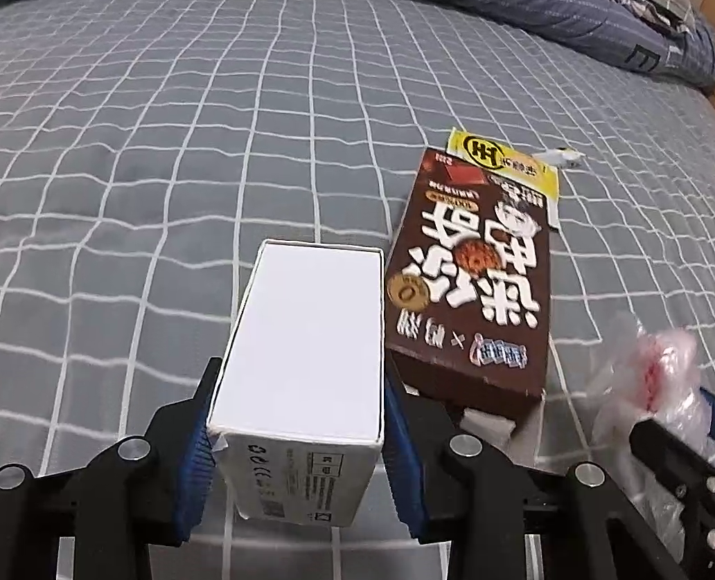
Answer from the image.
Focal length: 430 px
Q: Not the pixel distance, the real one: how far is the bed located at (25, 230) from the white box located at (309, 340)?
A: Around 9.3 inches.
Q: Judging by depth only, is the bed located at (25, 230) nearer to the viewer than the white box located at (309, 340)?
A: No
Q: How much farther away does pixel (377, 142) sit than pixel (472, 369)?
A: Roughly 6.4 inches.
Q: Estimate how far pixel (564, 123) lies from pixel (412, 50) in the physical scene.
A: The distance is about 8.9 inches.
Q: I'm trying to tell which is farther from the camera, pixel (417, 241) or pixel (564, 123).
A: pixel (564, 123)
